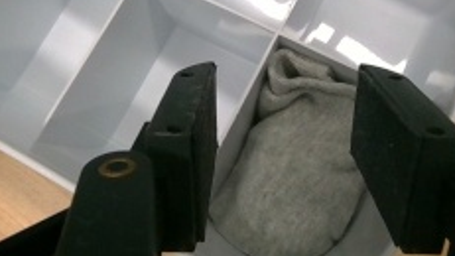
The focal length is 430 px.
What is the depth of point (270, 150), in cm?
16.4
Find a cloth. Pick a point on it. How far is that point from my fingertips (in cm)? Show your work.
Where the fingertips would meet: at (285, 109), depth ~ 11.2 cm
Cloth: at (284, 201), depth ~ 15.7 cm
Ahead = object depth - fingertip depth = 15.7 - 11.2 = 4.5 cm
Right of the fingertips ~ 0.3 cm
Down from the fingertips ~ 3.7 cm
Straight-line distance = sqrt(ahead**2 + right**2 + down**2) = sqrt(4.5**2 + 0.3**2 + 3.7**2) = 5.8 cm
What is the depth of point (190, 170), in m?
0.072
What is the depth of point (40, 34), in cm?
22.3
